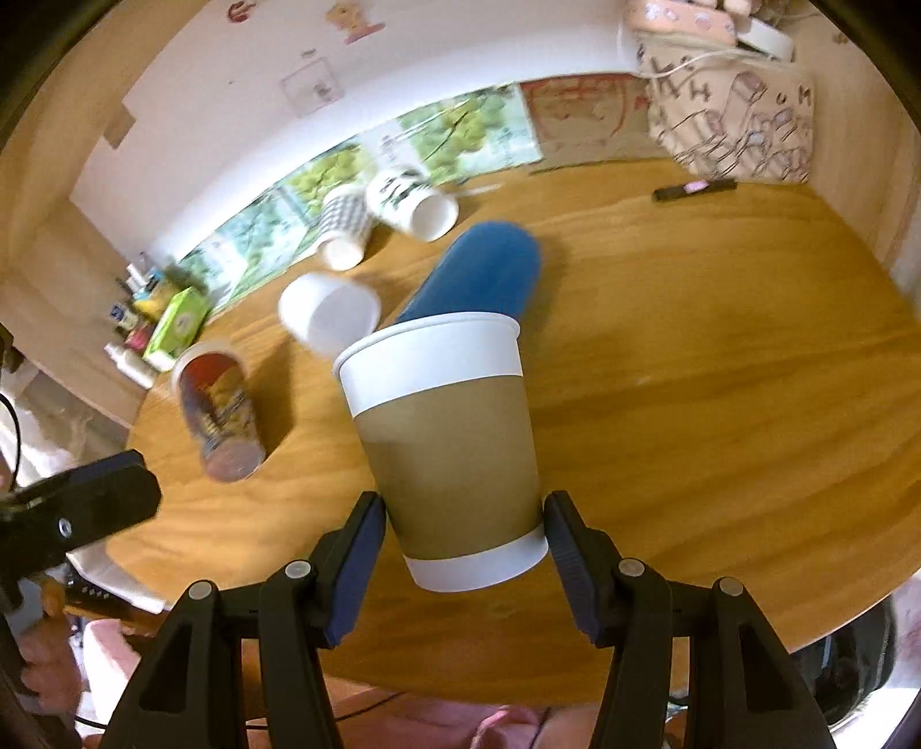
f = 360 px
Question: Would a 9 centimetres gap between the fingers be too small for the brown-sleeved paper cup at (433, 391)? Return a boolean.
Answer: false

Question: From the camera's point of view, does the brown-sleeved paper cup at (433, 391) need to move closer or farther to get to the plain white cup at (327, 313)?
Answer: farther

